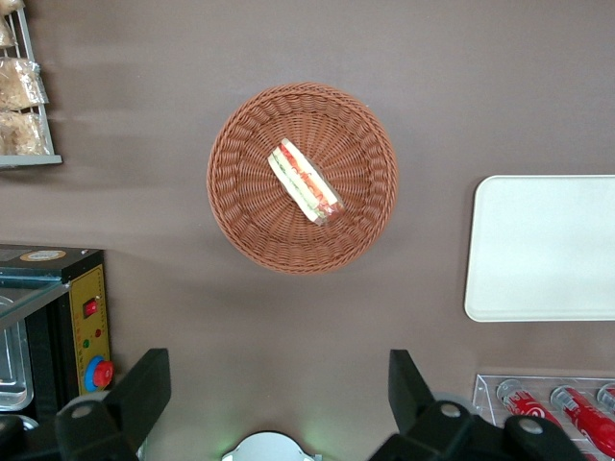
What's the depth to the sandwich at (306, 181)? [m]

roughly 0.524 m

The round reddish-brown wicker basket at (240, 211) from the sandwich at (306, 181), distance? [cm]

roughly 14.6 cm

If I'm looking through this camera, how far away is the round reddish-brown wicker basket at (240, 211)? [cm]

roughly 61.4 cm

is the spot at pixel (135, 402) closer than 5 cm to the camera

nope

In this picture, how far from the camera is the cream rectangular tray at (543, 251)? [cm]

roughly 65.3 cm

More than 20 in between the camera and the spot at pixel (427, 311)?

yep

